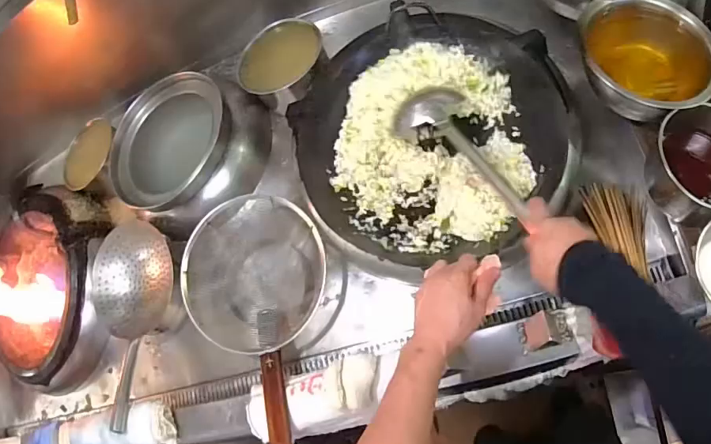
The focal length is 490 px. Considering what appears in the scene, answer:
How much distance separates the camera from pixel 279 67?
0.997 meters

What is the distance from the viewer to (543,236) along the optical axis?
52.1 cm

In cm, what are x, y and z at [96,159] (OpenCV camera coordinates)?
(-65.1, -16.9, 108.7)

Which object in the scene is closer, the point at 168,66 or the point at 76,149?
the point at 76,149

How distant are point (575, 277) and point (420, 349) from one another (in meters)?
0.206

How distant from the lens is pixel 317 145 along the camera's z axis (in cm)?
84.5

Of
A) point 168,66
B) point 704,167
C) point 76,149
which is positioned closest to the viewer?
point 704,167

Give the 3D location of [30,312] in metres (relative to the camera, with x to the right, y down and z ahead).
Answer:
(-0.816, 0.182, 0.990)

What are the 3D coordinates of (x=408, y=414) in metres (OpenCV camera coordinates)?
(0.053, 0.205, 0.489)

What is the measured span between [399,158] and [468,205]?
173 millimetres

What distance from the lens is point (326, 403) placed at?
74.5 cm

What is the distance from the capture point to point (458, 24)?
0.833 meters

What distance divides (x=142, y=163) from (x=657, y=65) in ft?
3.573

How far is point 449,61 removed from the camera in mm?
826

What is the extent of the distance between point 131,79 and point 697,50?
1.465 meters

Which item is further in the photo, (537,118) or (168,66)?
(168,66)

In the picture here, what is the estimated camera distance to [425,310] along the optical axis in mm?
611

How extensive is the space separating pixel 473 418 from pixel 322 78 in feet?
3.954

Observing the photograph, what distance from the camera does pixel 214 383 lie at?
2.973 feet

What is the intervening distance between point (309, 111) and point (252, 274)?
1.116 ft

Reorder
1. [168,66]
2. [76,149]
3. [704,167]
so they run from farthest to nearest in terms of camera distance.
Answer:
[168,66]
[76,149]
[704,167]

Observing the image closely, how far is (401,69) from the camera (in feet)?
2.752
